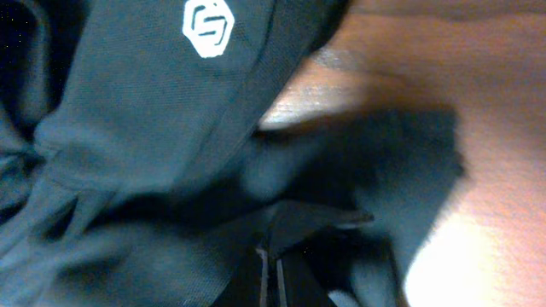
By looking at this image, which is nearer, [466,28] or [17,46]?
[466,28]

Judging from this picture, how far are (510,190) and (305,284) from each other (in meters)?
0.089

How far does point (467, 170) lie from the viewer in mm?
103

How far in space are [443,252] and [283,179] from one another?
7.3 centimetres

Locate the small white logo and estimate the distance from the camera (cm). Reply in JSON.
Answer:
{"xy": [209, 27], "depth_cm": 9.5}

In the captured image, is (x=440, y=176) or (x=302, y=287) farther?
(x=440, y=176)

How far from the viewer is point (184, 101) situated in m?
0.109

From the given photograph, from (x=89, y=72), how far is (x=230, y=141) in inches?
2.58

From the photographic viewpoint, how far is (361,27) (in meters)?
0.102

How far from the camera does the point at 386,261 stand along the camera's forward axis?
0.114 meters

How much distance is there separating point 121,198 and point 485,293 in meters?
0.167

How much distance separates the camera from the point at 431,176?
0.104 meters

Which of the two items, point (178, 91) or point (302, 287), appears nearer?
point (302, 287)

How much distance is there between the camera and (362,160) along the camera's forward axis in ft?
0.362

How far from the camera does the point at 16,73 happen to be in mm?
125

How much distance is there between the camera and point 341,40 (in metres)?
0.106

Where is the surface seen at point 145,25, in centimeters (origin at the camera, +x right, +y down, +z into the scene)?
(-4.7, -4.7, 10.2)

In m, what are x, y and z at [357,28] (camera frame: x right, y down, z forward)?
(0.032, -0.046, 0.103)
